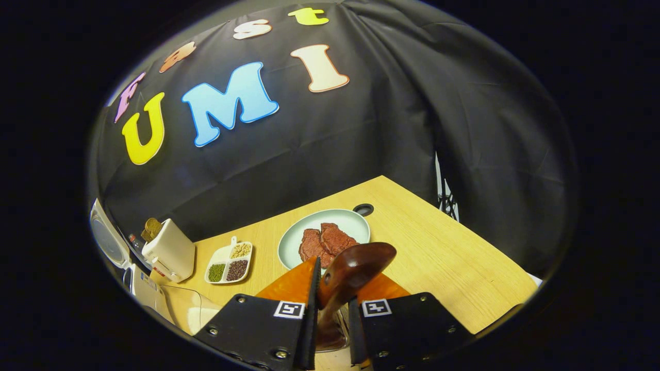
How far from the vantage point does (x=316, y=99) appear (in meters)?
0.523

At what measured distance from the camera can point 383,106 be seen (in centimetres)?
55.4

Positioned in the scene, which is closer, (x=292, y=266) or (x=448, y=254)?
(x=448, y=254)

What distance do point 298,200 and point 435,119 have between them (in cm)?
65.3

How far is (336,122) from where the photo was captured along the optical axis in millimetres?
559

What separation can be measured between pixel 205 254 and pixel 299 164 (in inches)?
19.38

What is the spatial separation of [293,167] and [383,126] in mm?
387

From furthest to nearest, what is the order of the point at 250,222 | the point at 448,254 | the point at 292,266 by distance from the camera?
the point at 250,222 → the point at 292,266 → the point at 448,254

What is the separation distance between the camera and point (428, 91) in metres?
0.451

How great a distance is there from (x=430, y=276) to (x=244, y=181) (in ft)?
2.040

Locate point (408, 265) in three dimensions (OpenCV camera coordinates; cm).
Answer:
(12.5, 13.9, 22.3)

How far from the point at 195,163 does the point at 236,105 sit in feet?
0.955

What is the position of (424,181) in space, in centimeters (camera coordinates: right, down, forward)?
(39.8, -3.6, 63.9)

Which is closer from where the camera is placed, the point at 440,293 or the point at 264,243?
the point at 440,293

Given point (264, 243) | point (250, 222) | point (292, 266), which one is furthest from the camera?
point (250, 222)

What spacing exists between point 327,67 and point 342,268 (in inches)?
27.96

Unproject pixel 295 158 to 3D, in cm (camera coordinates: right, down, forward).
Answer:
(-12.8, -12.1, 57.5)

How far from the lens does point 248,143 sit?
519 millimetres

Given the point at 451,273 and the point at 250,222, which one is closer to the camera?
the point at 451,273

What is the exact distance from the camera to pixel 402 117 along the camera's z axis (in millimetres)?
558

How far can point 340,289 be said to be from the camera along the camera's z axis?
2.81 inches

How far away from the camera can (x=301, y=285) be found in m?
0.093

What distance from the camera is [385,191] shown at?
449mm
